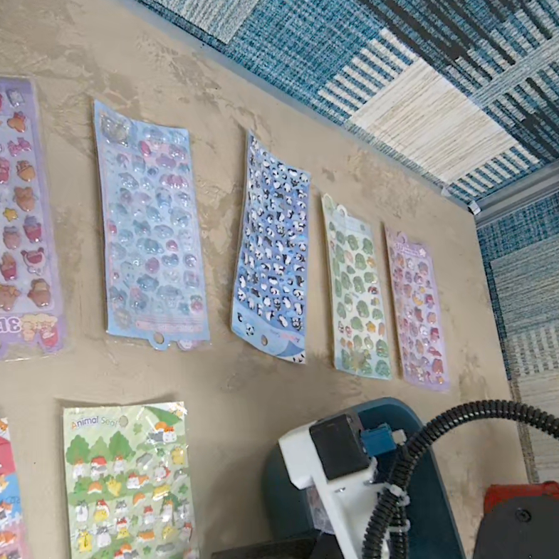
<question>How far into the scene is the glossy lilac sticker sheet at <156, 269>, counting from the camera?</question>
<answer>It's 40 centimetres away.</answer>
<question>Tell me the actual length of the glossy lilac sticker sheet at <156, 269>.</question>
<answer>Looks like 20 centimetres.</answer>
